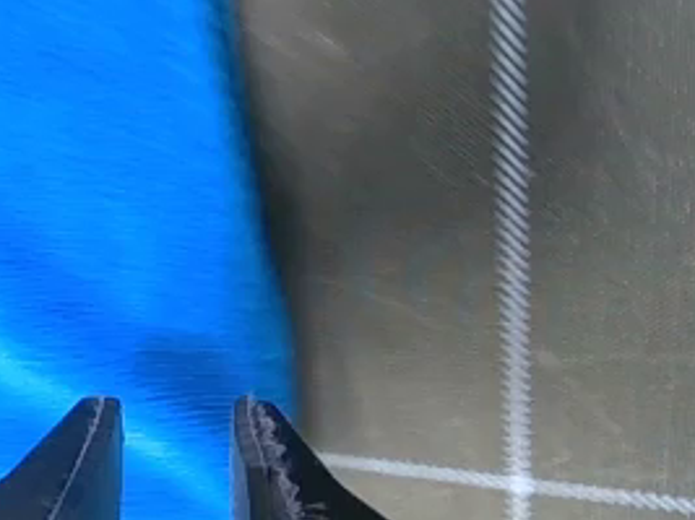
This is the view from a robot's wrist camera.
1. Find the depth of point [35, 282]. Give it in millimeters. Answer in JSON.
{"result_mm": 167}
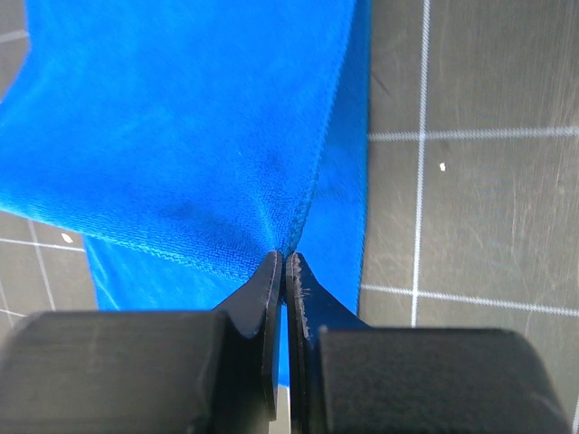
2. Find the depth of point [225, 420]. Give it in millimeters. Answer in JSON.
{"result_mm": 39}
